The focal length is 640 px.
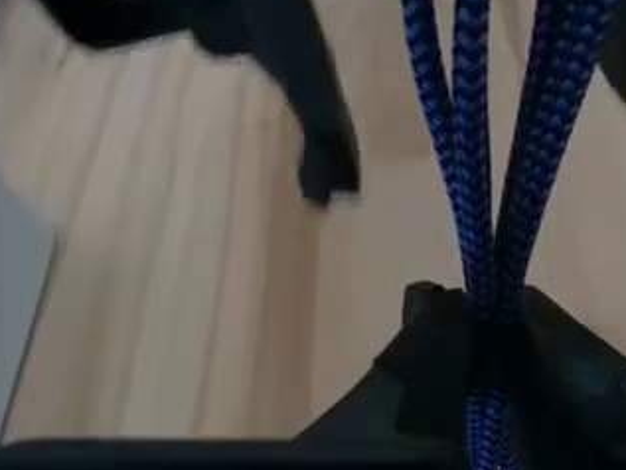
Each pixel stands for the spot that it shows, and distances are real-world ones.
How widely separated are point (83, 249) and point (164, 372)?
4.09 inches

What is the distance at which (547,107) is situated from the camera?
0.264ft

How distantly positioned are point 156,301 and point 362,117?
153mm

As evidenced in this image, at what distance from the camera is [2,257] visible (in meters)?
0.346

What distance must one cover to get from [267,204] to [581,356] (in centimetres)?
29.8

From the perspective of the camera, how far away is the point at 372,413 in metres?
0.065

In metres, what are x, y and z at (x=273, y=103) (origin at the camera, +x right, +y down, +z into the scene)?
(-0.023, -0.083, 0.412)

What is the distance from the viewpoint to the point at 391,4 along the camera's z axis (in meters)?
0.431

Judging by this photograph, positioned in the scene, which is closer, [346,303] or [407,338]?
[407,338]

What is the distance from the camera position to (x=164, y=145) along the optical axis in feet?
1.380

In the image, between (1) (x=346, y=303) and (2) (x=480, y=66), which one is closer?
(2) (x=480, y=66)

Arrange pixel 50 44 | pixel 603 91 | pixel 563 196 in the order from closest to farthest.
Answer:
pixel 563 196, pixel 603 91, pixel 50 44

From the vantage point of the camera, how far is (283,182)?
37.1cm

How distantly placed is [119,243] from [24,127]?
14.9cm

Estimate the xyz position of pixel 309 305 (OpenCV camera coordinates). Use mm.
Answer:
(0, 34, 319)

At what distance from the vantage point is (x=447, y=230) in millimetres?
317

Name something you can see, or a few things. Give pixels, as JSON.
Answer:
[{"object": "purple cable", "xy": [514, 70]}]

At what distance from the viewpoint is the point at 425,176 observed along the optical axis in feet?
1.115
